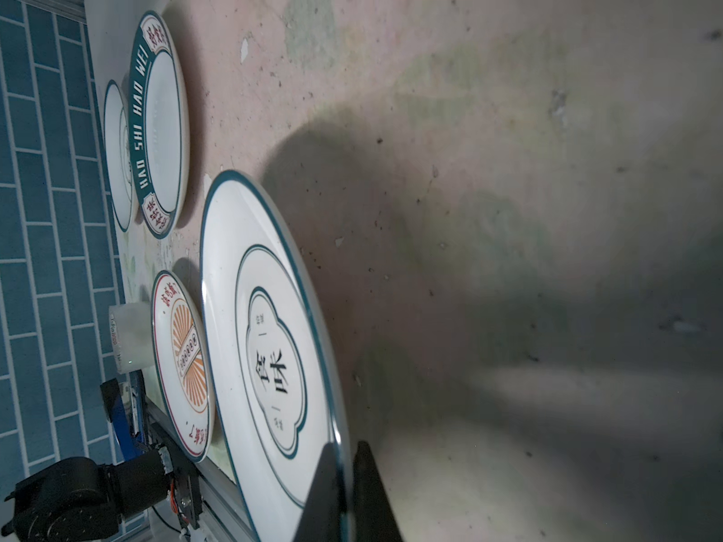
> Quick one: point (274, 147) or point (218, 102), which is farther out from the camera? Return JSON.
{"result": "point (218, 102)"}
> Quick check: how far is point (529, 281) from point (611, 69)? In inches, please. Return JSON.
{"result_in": 2.0}
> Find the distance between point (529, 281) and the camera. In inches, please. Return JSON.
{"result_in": 3.7}
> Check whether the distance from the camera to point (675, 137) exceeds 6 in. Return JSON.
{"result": false}
